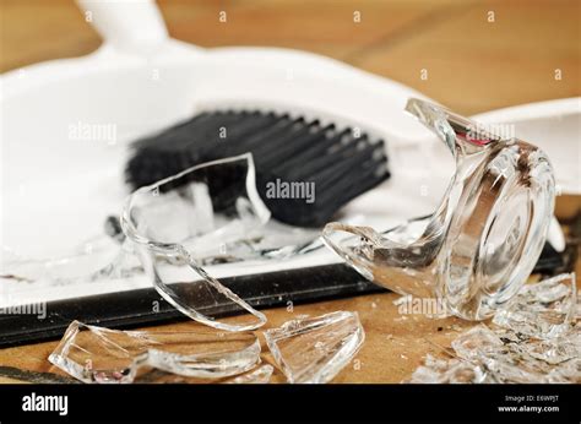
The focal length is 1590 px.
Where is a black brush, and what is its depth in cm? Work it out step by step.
Pixel: (278, 159)
Opposite edges: (134, 142), (389, 174)
Size in the image = √((389 − 134)² + (174 − 142)²) = 257 px
True size ≈ 12.1 cm
Distance from the camera = focal length × true size / size in the image = 1590 × 12.1 / 257 = 74.9 cm
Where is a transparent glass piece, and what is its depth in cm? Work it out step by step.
Pixel: (463, 224)
Opposite edges: (390, 288), (542, 153)
Size in the image = √((542 − 390)² + (288 − 153)²) = 203 px
True size ≈ 7.6 cm
Distance from the camera = focal length × true size / size in the image = 1590 × 7.6 / 203 = 59.5 cm
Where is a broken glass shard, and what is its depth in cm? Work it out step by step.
Pixel: (152, 353)
Opposite edges: (52, 353), (258, 353)
Size in the image = 258 − 52 = 206 px
True size ≈ 7.5 cm
Distance from the camera = focal length × true size / size in the image = 1590 × 7.5 / 206 = 57.9 cm
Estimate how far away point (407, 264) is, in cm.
59.3
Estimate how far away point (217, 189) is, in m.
0.69
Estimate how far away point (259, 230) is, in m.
0.68
